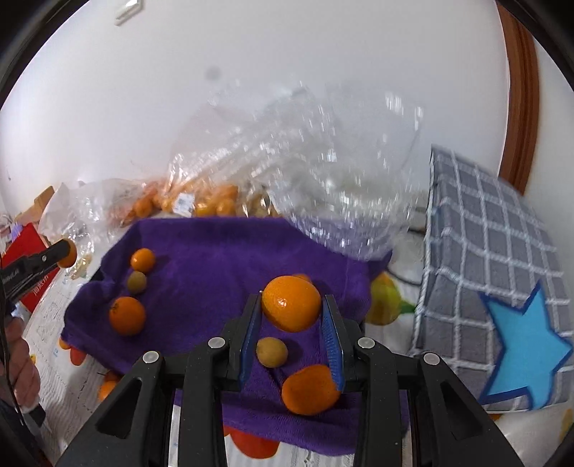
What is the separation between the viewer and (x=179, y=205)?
1.119ft

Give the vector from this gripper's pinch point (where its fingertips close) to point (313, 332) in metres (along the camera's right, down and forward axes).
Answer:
(0.017, 0.037, 0.046)

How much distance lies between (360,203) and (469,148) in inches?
12.74

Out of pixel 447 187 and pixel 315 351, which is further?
pixel 447 187

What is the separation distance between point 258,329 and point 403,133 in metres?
0.198

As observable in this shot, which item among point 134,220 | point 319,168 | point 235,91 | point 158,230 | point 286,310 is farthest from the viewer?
point 134,220

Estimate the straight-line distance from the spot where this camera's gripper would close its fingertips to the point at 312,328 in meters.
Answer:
0.061

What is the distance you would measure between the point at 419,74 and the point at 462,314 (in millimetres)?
373

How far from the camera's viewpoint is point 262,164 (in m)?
0.311

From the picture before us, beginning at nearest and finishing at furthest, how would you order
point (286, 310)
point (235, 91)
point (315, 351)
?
point (286, 310), point (315, 351), point (235, 91)

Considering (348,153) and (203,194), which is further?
(203,194)

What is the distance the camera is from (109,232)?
31.0cm

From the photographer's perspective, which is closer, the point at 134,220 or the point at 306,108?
the point at 306,108

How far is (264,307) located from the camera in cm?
11.3

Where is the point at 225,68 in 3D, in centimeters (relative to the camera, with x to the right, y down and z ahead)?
(-11.7, -31.1, 28.5)

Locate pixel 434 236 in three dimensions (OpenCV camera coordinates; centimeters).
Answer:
(15.7, -0.8, 20.5)

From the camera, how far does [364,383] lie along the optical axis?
0.062m

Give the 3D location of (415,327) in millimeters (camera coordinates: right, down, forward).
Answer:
(104, 69, 154)

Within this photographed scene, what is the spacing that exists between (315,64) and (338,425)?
0.438 meters

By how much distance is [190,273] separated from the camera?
244 millimetres

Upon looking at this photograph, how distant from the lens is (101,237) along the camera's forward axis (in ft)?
0.971

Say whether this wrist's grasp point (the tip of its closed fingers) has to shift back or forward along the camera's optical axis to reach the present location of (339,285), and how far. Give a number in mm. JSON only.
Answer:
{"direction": "forward", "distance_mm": 80}

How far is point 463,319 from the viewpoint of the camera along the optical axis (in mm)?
144

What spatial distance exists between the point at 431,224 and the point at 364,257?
4.07 inches

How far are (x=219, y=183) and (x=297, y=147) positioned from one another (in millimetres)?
151

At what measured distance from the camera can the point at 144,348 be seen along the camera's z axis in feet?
0.547

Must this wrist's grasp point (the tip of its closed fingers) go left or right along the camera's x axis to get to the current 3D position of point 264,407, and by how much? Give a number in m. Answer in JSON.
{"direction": "left", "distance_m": 0.021}
